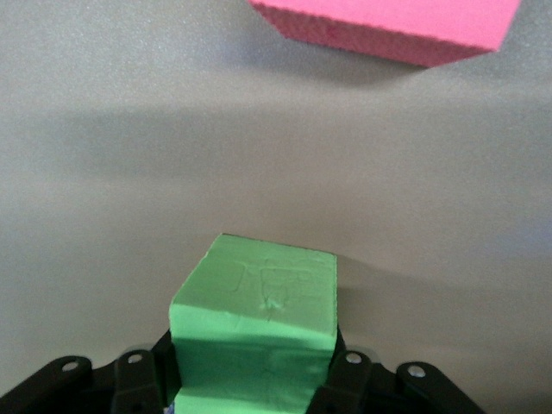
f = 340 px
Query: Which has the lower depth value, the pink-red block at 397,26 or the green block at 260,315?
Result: pink-red block
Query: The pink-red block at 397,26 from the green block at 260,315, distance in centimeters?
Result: 9.4
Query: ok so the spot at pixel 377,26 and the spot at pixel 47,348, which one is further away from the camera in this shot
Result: spot at pixel 47,348
